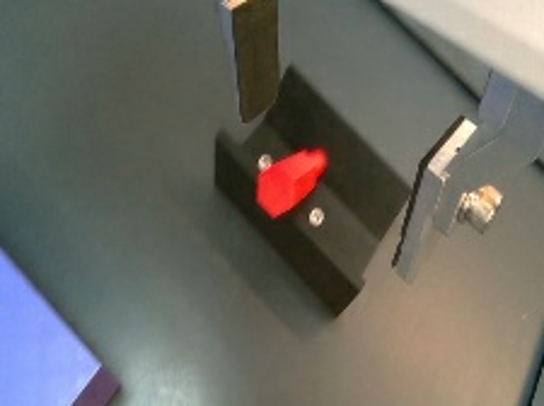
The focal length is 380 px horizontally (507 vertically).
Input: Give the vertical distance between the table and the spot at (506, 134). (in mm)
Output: 196
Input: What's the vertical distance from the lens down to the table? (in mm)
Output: 258
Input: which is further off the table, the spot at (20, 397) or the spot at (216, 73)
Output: spot at (20, 397)
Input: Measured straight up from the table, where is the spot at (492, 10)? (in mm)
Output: 221
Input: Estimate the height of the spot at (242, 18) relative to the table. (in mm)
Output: 151
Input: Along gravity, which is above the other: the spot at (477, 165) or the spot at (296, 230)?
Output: spot at (477, 165)
